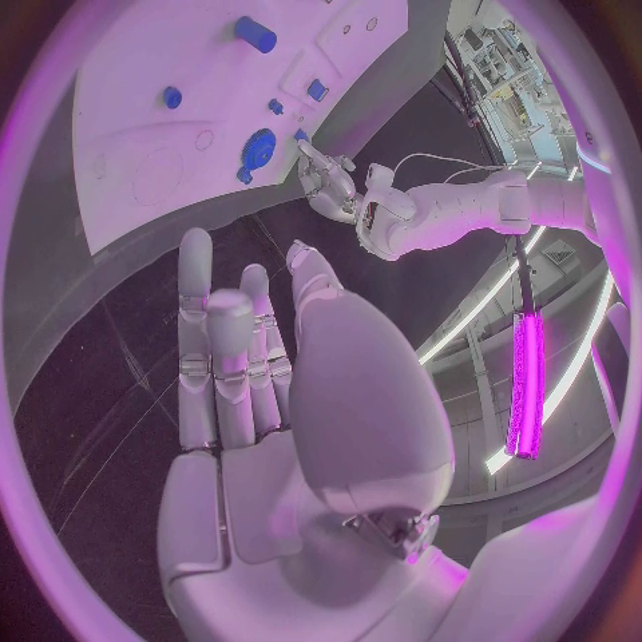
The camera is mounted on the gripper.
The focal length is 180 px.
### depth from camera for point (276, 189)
41.1 centimetres

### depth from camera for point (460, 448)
183.7 centimetres

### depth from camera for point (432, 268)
103.6 centimetres

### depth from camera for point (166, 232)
20.9 centimetres

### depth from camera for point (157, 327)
54.9 centimetres

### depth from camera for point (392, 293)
113.1 centimetres

